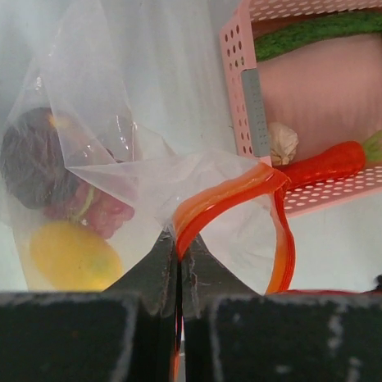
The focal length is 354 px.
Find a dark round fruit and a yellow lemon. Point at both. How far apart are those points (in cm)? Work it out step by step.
Dark round fruit: at (32, 156), depth ≈ 33.9 cm
Yellow lemon: at (68, 254), depth ≈ 33.8 cm
Difference across the image ≈ 10.0 cm
Depth difference = 33.9 − 33.8 = 0.1 cm
Total distance = √(difference across the image² + depth difference²) = √(10.0² + 0.1²) = 10.0 cm
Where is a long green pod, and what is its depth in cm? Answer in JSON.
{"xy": [322, 31], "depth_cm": 39.1}
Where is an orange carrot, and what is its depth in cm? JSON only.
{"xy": [336, 160], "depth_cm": 40.8}
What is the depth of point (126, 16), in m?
0.36
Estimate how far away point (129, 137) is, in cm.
36.7
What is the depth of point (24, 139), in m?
0.34
